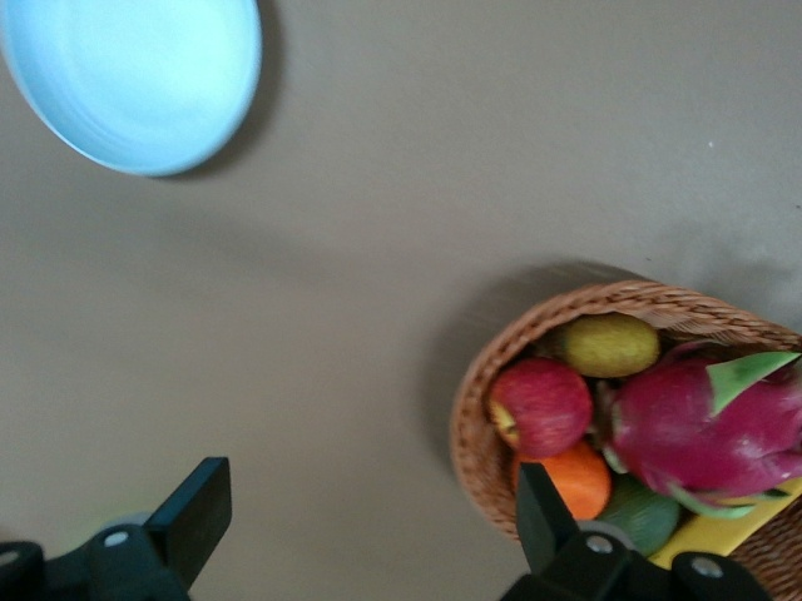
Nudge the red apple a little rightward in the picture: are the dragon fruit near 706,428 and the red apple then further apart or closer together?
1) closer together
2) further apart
1)
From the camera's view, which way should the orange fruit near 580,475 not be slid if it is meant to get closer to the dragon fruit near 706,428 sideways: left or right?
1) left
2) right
1)
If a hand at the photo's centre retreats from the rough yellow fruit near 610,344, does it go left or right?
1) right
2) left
2)
